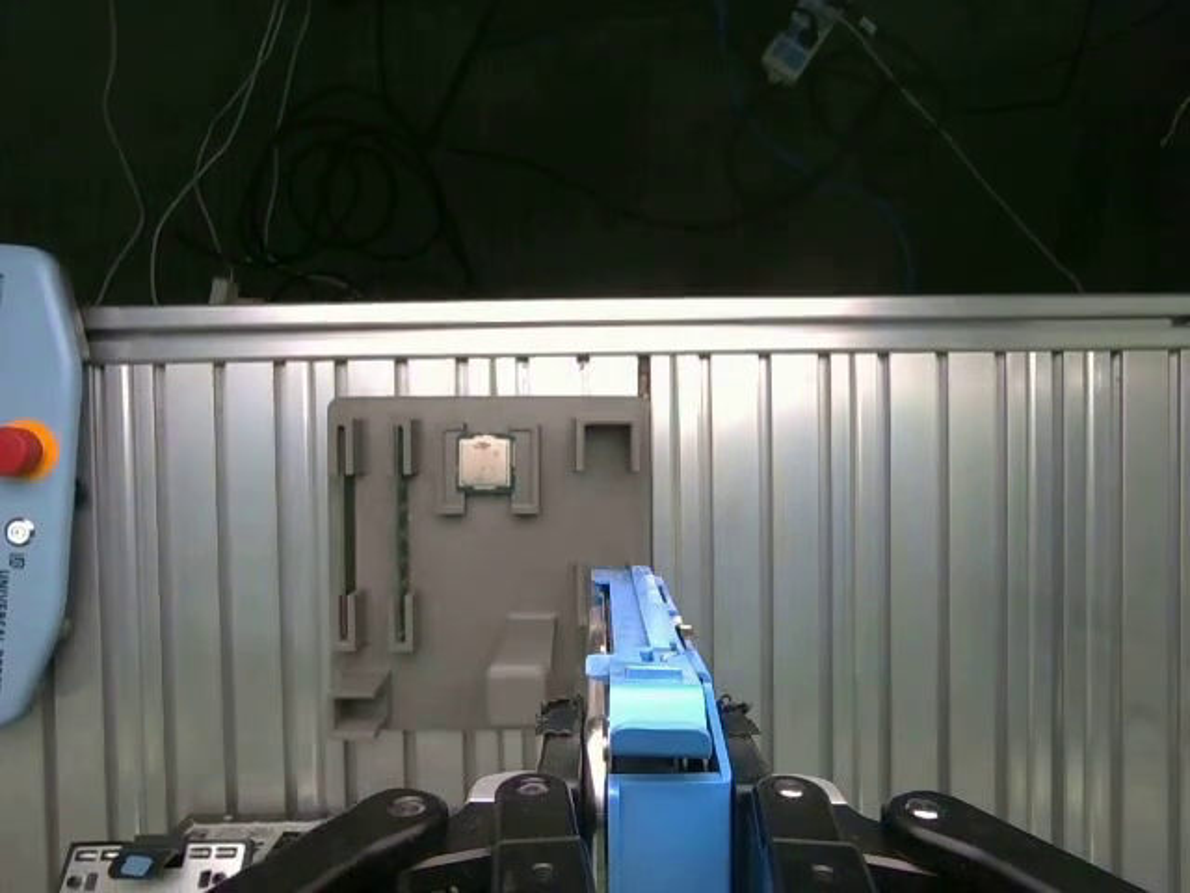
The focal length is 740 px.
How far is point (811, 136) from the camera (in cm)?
128.0
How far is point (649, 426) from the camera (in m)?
0.48
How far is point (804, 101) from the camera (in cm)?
127.7
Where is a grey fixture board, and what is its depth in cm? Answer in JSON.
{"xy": [476, 506], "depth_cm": 47.0}
